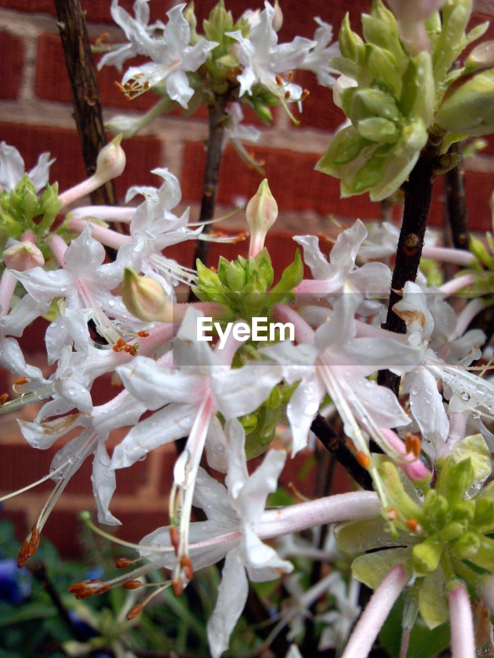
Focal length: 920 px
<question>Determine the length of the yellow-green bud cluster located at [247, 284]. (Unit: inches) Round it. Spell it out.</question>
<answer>one inch</answer>
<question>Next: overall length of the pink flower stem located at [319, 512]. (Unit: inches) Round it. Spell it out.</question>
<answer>one inch</answer>
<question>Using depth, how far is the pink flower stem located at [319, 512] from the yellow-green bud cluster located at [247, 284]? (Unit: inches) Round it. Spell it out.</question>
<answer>two inches</answer>
